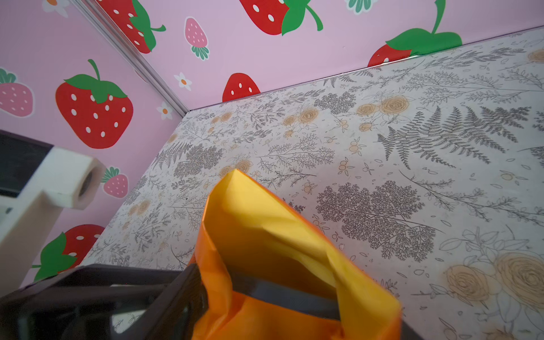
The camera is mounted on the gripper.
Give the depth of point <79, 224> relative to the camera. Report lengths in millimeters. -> 510 millimeters
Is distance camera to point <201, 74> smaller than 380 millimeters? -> no
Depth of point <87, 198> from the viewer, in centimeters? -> 12.0 centimeters
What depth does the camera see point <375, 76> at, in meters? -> 0.374 meters
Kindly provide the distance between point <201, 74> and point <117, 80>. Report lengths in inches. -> 9.9 inches
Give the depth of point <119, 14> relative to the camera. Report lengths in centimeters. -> 52.8 centimeters
